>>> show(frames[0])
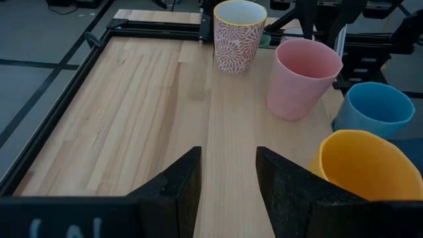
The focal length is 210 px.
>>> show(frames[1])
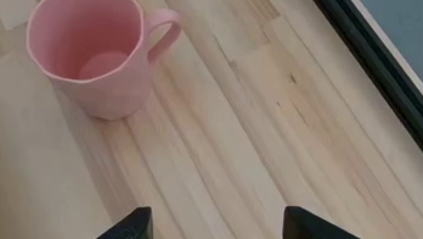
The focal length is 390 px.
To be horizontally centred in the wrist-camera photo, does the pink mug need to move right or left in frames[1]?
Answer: Right.
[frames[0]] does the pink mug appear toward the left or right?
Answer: Right.
